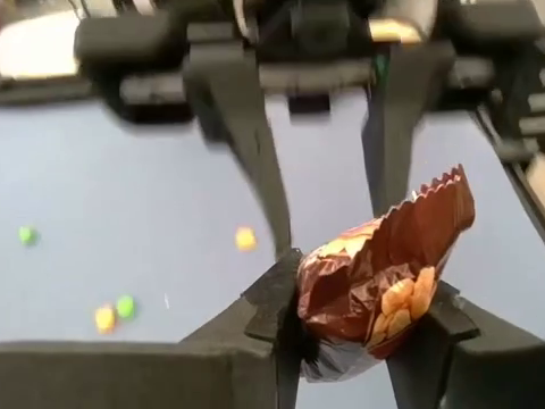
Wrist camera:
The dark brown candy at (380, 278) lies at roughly 0.07 metres from the camera.
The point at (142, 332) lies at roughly 0.31 metres from the camera.
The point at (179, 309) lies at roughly 0.31 metres from the camera.
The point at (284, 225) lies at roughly 0.14 metres from the camera.
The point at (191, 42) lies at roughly 0.15 metres from the camera.
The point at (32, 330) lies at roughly 0.32 metres from the camera.
